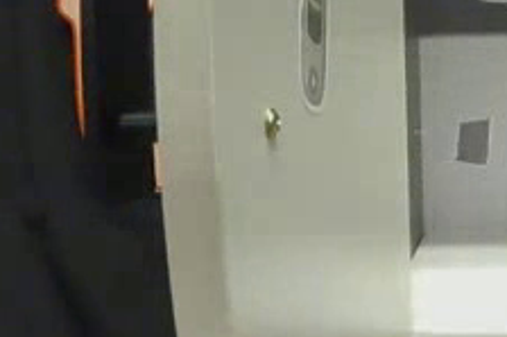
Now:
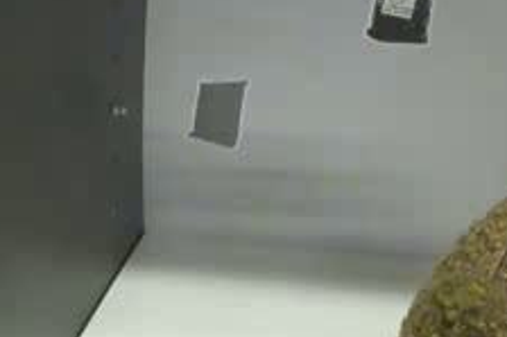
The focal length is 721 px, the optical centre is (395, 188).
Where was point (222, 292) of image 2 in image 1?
[492, 254]
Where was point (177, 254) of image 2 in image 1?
[457, 238]
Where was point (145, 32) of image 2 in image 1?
[421, 93]
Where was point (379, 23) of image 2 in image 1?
out of view
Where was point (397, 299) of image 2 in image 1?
out of view
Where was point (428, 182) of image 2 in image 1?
out of view
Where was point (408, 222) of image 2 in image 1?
out of view
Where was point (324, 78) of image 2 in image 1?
out of view
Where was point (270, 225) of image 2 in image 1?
out of view
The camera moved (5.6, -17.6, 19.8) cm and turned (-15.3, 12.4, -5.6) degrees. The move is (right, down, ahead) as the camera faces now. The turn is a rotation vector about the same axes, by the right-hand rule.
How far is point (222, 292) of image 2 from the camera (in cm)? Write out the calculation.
Same point in image 1: (492, 254)
Lens distortion: too large to triangulate
Estimated depth ~ 43.7 cm
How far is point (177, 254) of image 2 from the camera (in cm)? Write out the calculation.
Same point in image 1: (457, 238)
Lens distortion: too large to triangulate
Estimated depth ~ 46.8 cm
